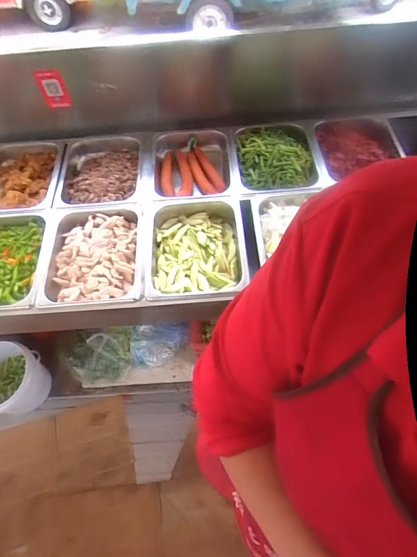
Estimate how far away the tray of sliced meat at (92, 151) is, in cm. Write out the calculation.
Opposite edges: (61, 169), (149, 169)
Physical size ≈ 29.5 cm
Size in pixels = 149 - 61 = 88 px
Focal length ≈ 350 px
Distance = focal length * physical size / size in pixels = 350 * 29.5 / 88 = 117.3 cm
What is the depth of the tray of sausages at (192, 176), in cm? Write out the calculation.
Opposite edges: (154, 172), (232, 172)
Physical size ≈ 26.1 cm
Size in pixels = 232 - 154 = 78 px
Distance = focal length * physical size / size in pixels = 350 * 26.1 / 78 = 117.1 cm
